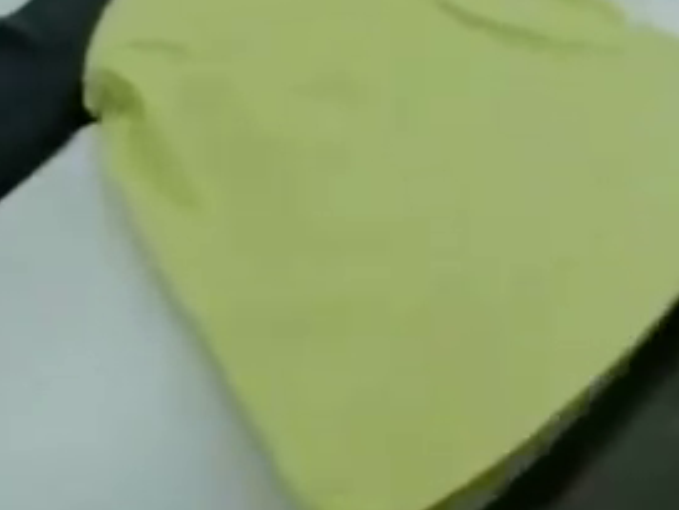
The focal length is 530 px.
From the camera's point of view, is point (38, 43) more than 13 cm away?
Yes.
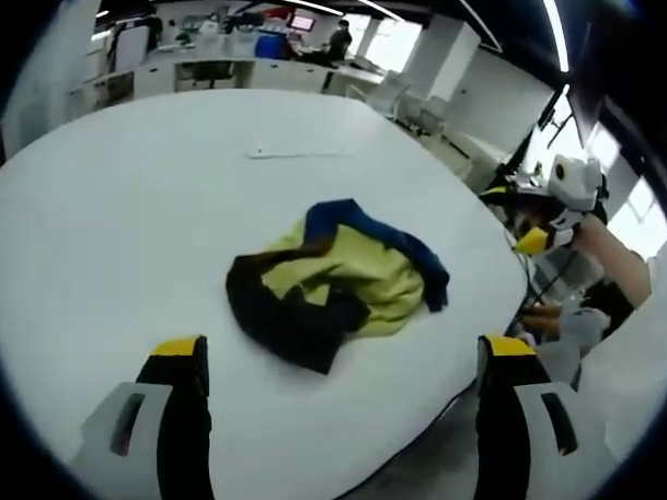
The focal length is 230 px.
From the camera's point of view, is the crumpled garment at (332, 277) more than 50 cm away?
No.
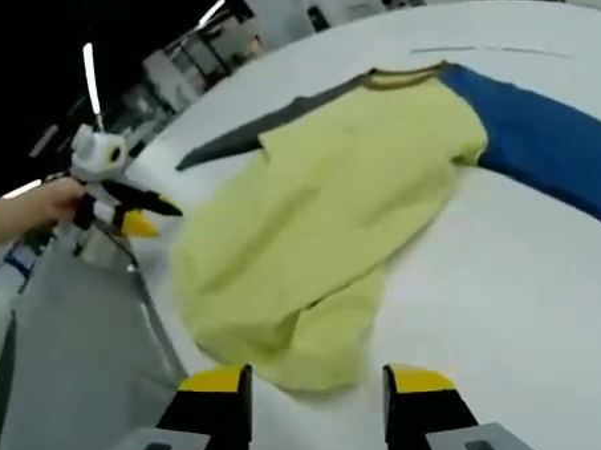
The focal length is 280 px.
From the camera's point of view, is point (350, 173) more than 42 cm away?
No.
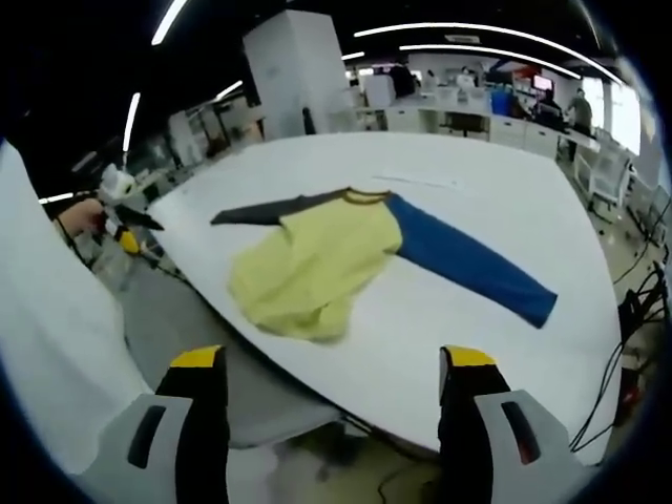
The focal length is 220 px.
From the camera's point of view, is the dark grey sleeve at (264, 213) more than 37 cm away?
Yes.
